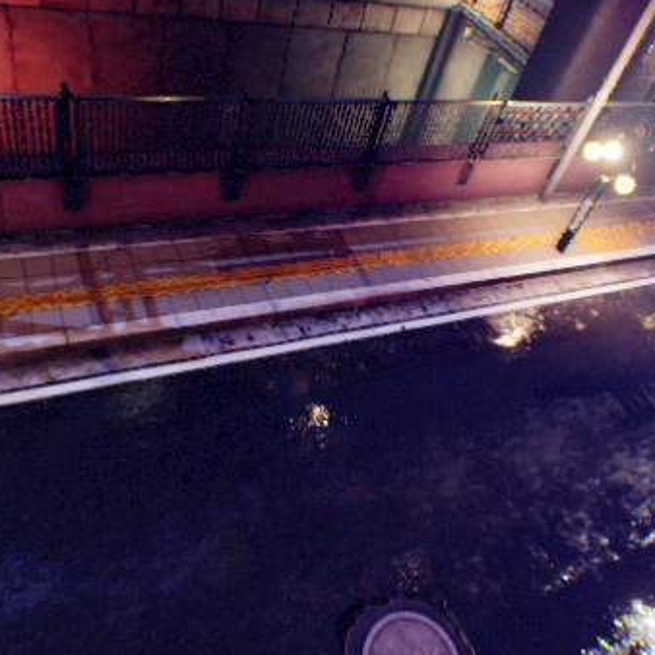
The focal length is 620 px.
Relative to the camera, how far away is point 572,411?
9258mm

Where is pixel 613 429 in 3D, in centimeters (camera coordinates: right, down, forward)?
(426, 149, 920)

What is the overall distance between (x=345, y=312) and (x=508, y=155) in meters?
4.73

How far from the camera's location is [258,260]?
9.62m

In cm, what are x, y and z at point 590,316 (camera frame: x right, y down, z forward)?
(469, -22, 1092)

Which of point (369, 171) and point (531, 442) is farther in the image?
point (369, 171)

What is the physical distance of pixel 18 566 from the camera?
245 inches

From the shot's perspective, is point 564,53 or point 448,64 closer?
point 564,53

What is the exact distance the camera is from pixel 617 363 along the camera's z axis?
10.2 metres

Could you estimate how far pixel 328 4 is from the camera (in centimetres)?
1908

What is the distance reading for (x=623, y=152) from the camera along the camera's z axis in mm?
12771

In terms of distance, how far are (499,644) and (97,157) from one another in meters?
7.96

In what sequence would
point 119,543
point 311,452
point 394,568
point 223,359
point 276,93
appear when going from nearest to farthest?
point 119,543
point 394,568
point 311,452
point 223,359
point 276,93

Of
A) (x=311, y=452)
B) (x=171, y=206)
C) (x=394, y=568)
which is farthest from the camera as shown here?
(x=171, y=206)

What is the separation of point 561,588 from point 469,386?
288 centimetres

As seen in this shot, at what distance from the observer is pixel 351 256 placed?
33.5 ft

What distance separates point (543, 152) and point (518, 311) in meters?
3.81

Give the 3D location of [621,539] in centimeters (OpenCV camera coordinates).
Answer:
(374, 267, 795)

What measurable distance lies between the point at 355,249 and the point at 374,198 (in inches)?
52.3

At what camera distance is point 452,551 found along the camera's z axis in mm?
7329

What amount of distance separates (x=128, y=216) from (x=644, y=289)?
9560 mm

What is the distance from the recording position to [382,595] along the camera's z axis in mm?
6805

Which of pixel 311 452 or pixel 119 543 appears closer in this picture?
pixel 119 543
